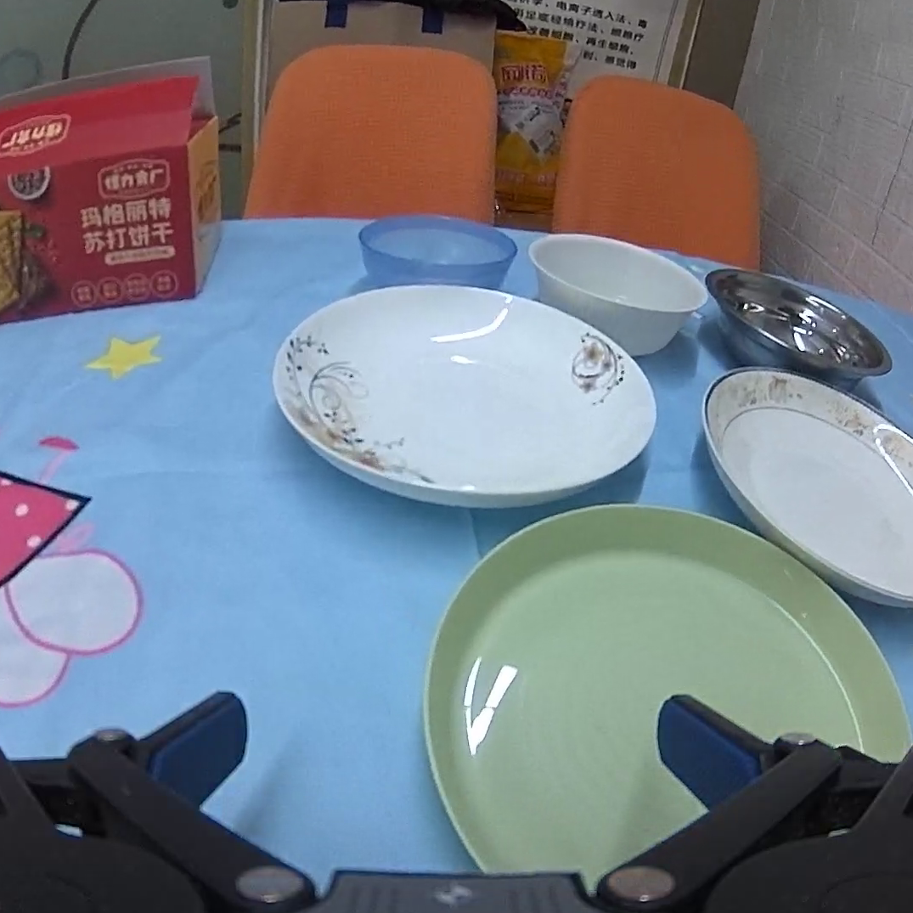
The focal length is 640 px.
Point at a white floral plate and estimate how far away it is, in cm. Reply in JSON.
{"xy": [450, 396], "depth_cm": 31.7}
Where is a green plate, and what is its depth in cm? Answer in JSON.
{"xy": [606, 611], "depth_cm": 23.3}
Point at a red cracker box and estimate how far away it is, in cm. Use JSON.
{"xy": [82, 200], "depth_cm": 30.0}
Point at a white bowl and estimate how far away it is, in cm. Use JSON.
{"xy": [616, 273], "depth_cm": 40.1}
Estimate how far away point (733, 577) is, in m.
0.25
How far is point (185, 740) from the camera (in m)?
0.11
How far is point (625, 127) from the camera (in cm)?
81.3
